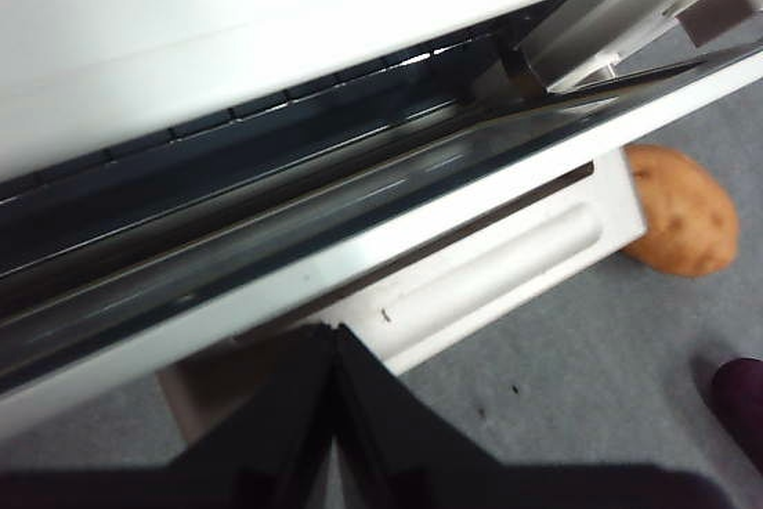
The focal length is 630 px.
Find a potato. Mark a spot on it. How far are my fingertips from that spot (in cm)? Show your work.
Where the fingertips would meet: pixel (336, 370), depth ≈ 12.3 cm
Potato: pixel (690, 239), depth ≈ 34.4 cm
Forward = object depth - fingertip depth = 34.4 - 12.3 = 22.1 cm
Right of the fingertips ≈ 19.5 cm
Down from the fingertips ≈ -1.8 cm
Straight-line distance = √(forward² + right² + down²) = √(22.1² + 19.5² + (-1.8)²) = 29.5 cm
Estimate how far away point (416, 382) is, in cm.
32.7
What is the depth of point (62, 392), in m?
0.103
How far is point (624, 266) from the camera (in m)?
0.380
